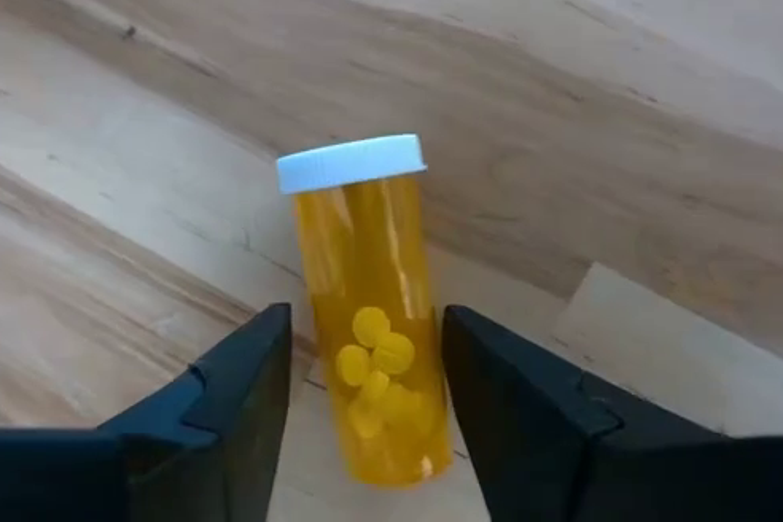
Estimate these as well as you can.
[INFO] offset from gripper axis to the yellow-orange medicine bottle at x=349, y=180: 0.7 centimeters left and 3.5 centimeters up.
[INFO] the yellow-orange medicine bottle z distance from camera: 8.8 centimeters.
